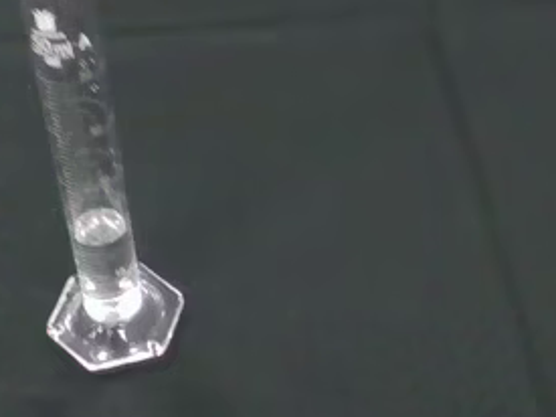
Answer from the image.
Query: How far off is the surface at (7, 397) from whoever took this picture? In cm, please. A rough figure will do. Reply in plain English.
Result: The depth of the surface at (7, 397) is 54 cm.
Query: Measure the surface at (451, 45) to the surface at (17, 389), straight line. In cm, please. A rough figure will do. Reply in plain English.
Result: distance from the surface at (451, 45) to the surface at (17, 389) is roughly 32 cm
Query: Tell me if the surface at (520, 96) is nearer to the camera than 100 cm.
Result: yes
